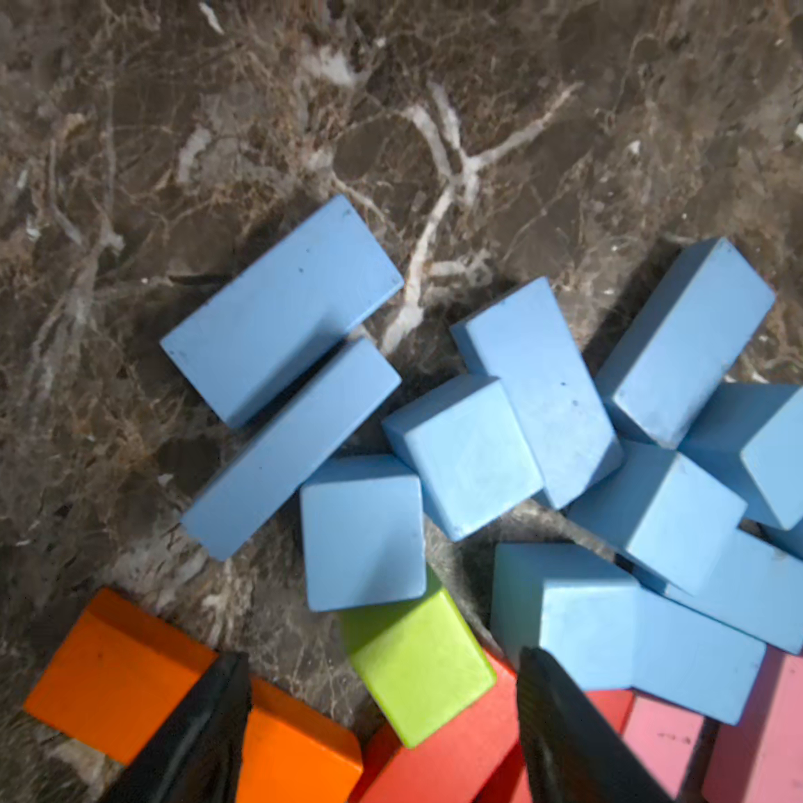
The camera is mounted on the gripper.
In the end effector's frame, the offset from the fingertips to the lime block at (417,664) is 11 mm to the right, 23 mm down and 17 mm forward.
